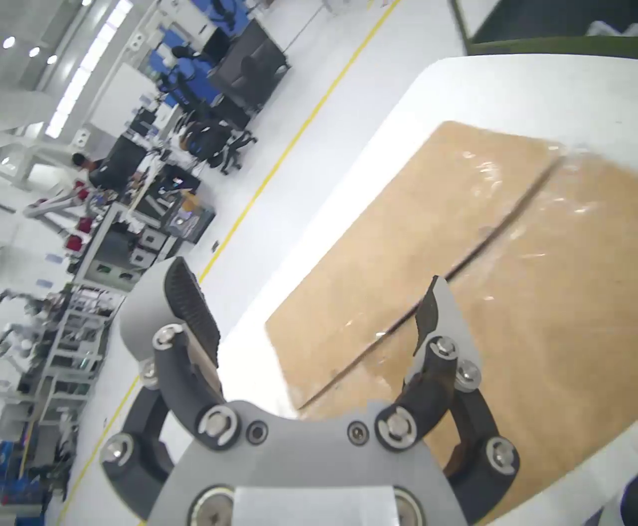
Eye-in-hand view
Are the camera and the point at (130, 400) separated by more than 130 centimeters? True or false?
True.
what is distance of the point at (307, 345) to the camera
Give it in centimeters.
25 centimeters.
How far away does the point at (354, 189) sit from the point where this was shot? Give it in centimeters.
52 centimeters.
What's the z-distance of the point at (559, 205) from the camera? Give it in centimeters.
14 centimeters.
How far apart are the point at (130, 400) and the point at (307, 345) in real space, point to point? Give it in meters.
3.21 meters.
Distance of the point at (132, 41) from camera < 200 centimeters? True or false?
False.
